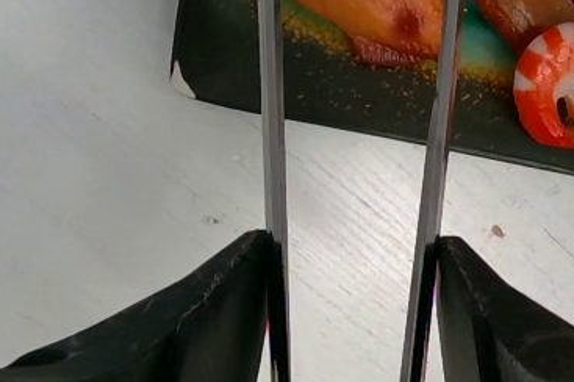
The left/right displacement of the shrimp located at (568, 63) relative to the tool tip is seven centimetres right.
The shrimp located at (568, 63) lies at roughly twenty centimetres from the camera.
